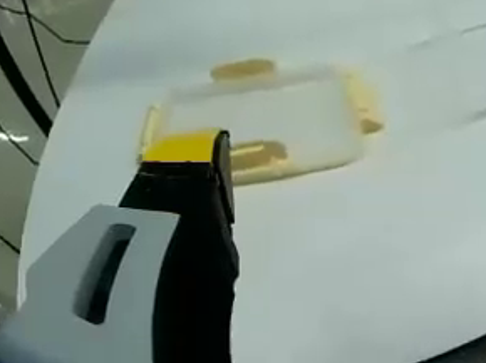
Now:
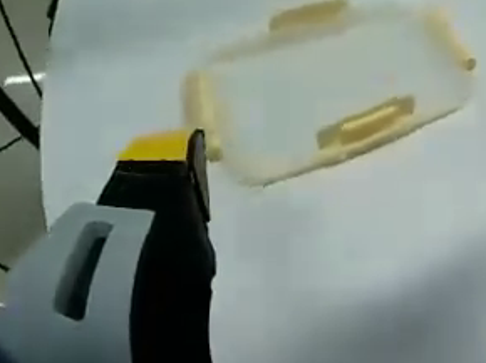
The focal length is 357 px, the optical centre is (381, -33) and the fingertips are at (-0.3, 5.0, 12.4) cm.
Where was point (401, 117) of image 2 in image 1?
[274, 160]
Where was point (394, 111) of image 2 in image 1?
[264, 152]
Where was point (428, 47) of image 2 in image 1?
[343, 106]
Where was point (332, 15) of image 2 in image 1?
[265, 73]
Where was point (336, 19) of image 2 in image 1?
[270, 76]
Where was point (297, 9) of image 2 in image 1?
[232, 64]
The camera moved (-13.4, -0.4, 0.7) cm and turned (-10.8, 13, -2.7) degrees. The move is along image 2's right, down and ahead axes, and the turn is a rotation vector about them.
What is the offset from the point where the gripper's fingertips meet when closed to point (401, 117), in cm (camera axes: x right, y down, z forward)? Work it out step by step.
Match in image 1: (274, 160)
Lens distortion: too large to triangulate
Depth ~ 19.5 cm
Right of the camera ~ 1.2 cm
Down from the camera ~ 8.8 cm
Offset = (right, down, depth) - fingertips = (1.2, 8.8, 19.5) - (-0.3, 5.0, 12.4) = (1.5, 3.8, 7.1) cm
Between the fingers? no
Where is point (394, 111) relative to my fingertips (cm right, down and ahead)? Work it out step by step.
Match in image 1: (264, 152)
Lens distortion: too large to triangulate
Depth ~ 18.9 cm
Right of the camera ~ 0.7 cm
Down from the camera ~ 8.1 cm
Offset = (right, down, depth) - fingertips = (0.7, 8.1, 18.9) - (-0.3, 5.0, 12.4) = (1.0, 3.1, 6.5) cm
Between the fingers? no
